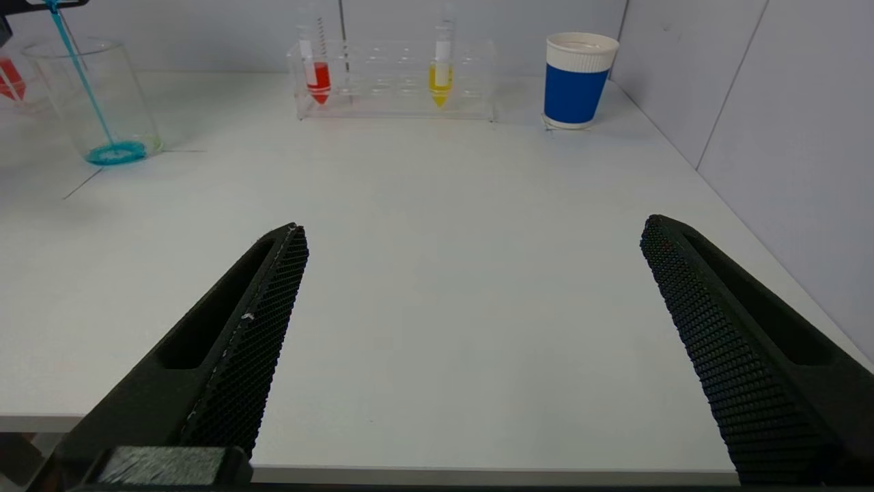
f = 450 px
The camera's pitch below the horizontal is 38°.
